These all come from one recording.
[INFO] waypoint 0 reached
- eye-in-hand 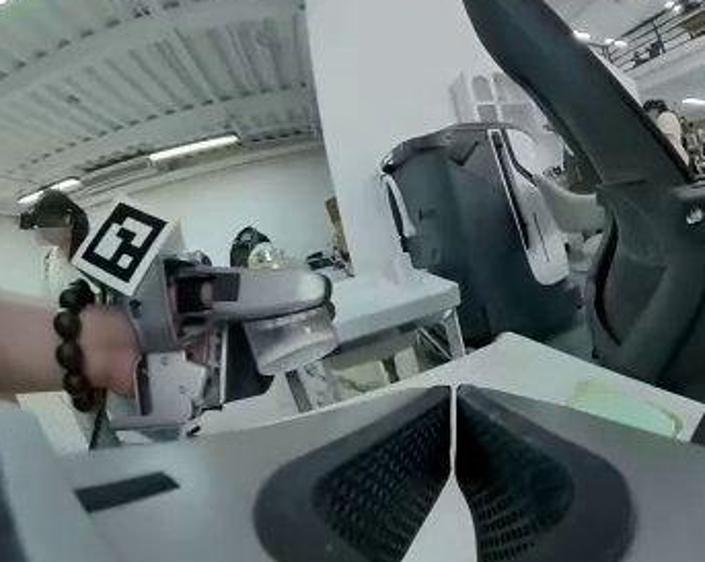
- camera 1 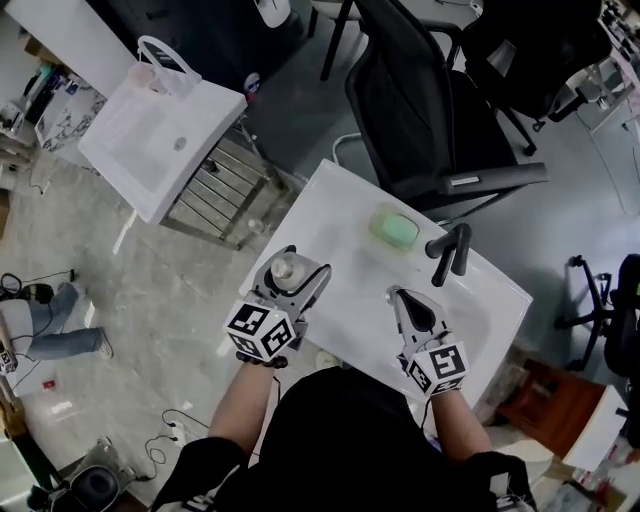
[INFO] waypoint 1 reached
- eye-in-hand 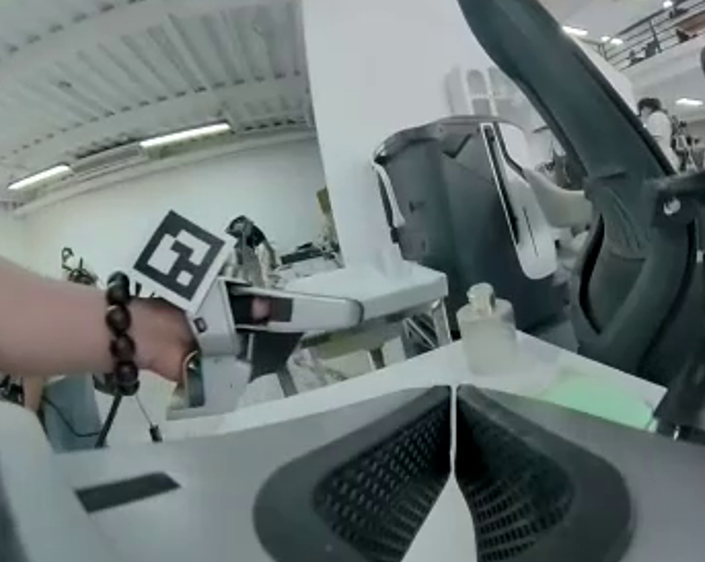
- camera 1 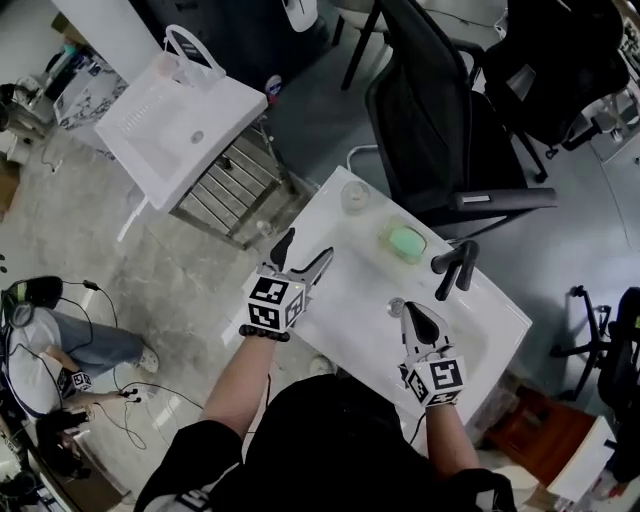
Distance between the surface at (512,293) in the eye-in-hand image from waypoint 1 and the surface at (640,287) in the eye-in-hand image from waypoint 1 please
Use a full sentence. The actual distance between the surface at (512,293) in the eye-in-hand image from waypoint 1 and the surface at (640,287) in the eye-in-hand image from waypoint 1 is close to 3.6 feet.
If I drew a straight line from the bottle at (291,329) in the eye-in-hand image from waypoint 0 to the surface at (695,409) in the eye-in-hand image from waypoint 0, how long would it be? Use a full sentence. A straight line from the bottle at (291,329) in the eye-in-hand image from waypoint 0 to the surface at (695,409) in the eye-in-hand image from waypoint 0 would be 1.1 feet long.
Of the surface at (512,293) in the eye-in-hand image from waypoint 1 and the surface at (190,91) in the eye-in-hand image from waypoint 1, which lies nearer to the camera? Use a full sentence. Depth-wise, of the surface at (512,293) in the eye-in-hand image from waypoint 1 and the surface at (190,91) in the eye-in-hand image from waypoint 1, the nearer is the surface at (512,293) in the eye-in-hand image from waypoint 1.
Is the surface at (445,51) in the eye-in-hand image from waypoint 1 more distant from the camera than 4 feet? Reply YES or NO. YES
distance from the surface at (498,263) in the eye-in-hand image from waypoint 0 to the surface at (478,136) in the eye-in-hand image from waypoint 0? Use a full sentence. The estimated distance from the surface at (478,136) in the eye-in-hand image from waypoint 0 to the surface at (498,263) in the eye-in-hand image from waypoint 0 is 1.8 feet.
